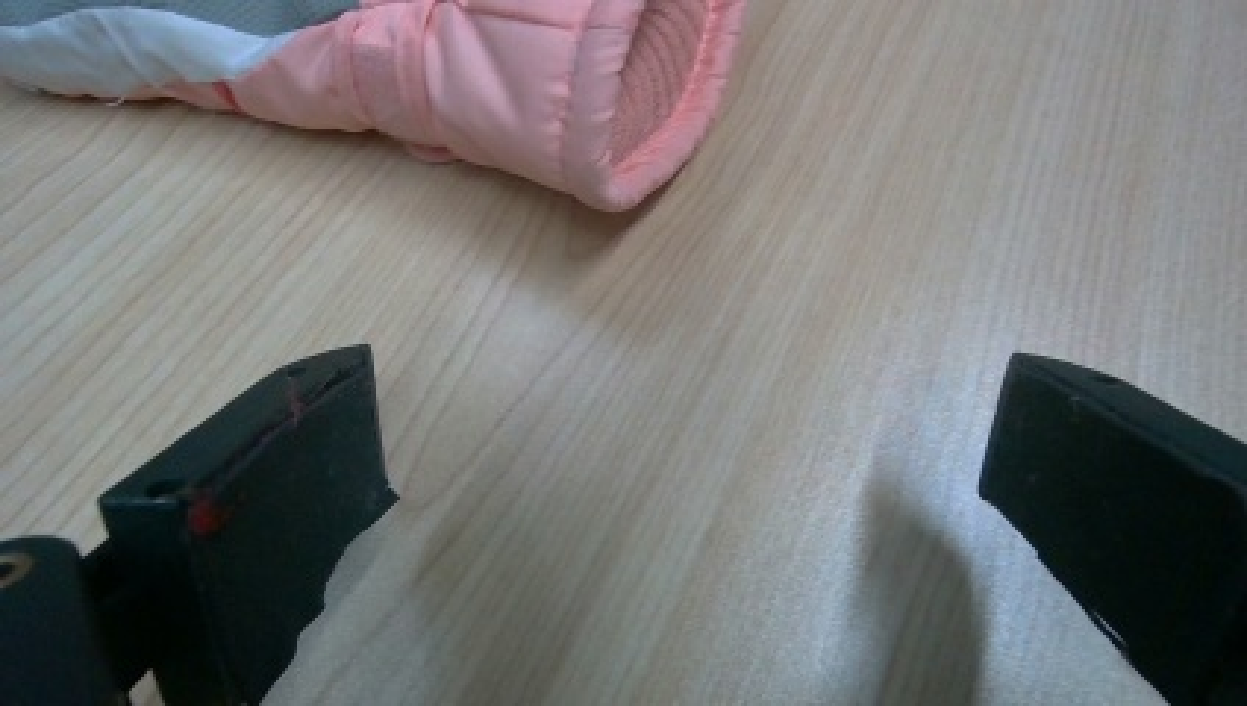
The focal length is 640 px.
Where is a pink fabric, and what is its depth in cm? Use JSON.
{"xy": [557, 89], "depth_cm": 11.2}
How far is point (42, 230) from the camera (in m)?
0.144
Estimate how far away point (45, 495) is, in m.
0.113
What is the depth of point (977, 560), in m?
0.102
